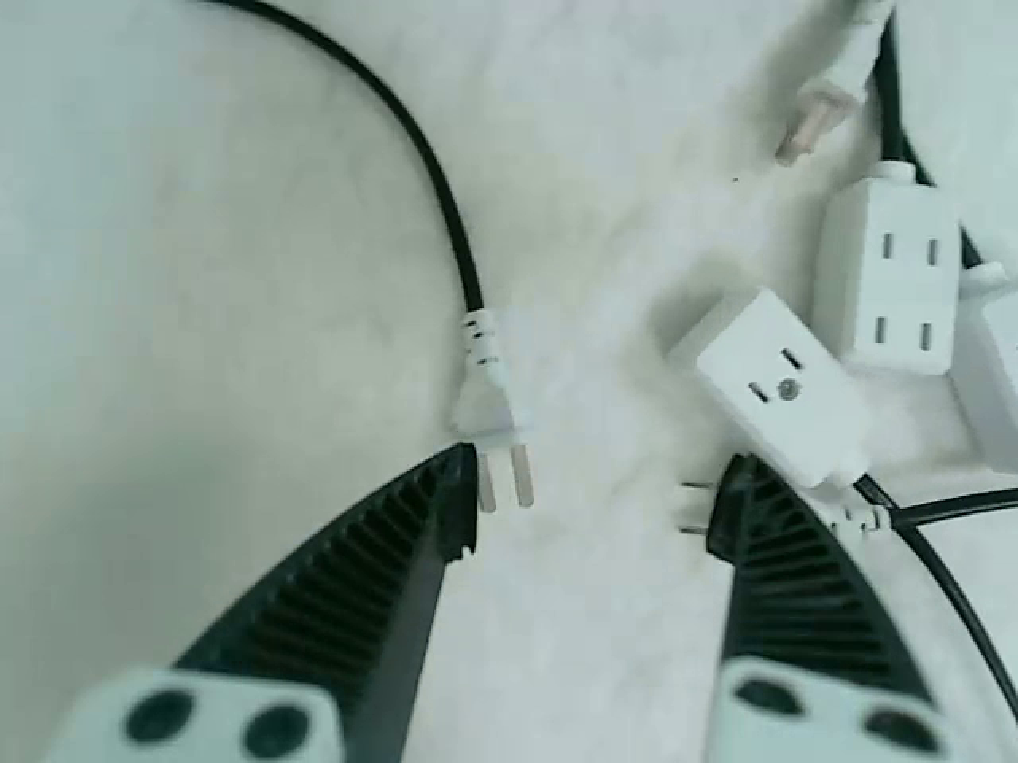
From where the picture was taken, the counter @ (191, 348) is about 19 cm away.
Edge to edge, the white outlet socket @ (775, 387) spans 3 cm.
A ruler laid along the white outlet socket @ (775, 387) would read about 6 cm.
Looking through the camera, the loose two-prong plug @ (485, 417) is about 19 cm away.
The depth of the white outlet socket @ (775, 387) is 18 cm.
